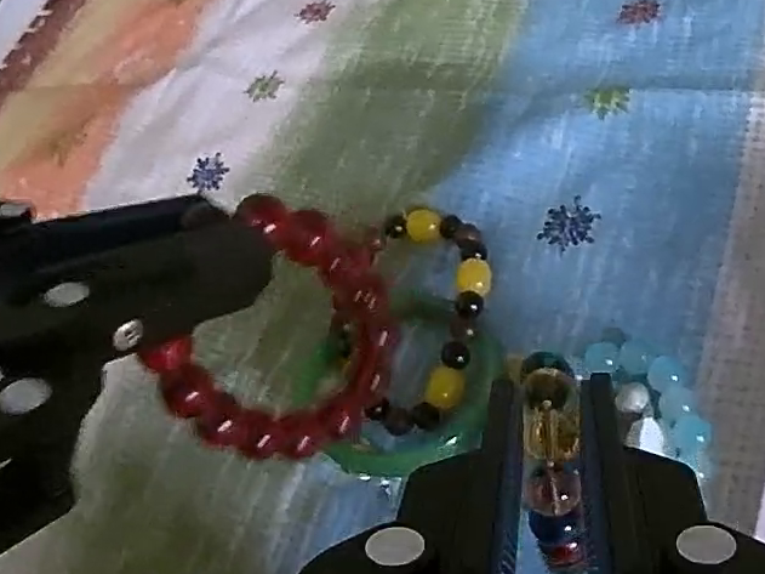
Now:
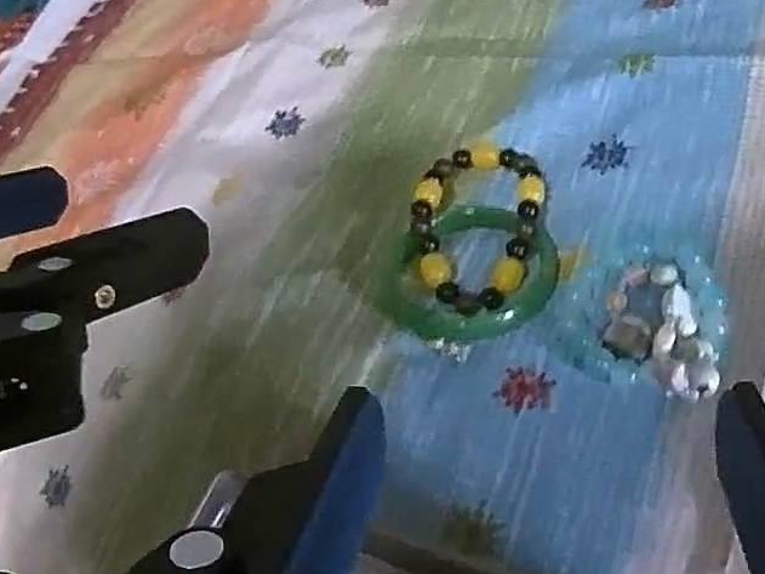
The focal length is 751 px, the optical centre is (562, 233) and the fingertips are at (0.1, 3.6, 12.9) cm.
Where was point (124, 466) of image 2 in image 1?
out of view
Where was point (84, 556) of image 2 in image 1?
out of view
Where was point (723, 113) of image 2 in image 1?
[713, 171]
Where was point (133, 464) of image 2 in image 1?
out of view
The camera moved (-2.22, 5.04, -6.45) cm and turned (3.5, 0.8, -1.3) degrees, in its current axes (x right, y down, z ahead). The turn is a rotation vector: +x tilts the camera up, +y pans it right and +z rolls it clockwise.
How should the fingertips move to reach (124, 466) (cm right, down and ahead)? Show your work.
Match in image 1: out of view, so can't triangulate
Estimated depth ≈ 27.7 cm
Right of the camera ≈ -19.2 cm
Down from the camera ≈ 10.2 cm
Offset = (right, down, depth) − fingertips = (-19.2, 10.2, 27.7) − (0.1, 3.6, 12.9) = (-19.3, 6.6, 14.8) cm
Between the fingers? no
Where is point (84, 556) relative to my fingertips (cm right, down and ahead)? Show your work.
Match in image 1: out of view, so can't triangulate
Estimated depth ≈ 25.1 cm
Right of the camera ≈ -20.4 cm
Down from the camera ≈ 13.8 cm
Offset = (right, down, depth) − fingertips = (-20.4, 13.8, 25.1) − (0.1, 3.6, 12.9) = (-20.5, 10.2, 12.2) cm
Between the fingers? no
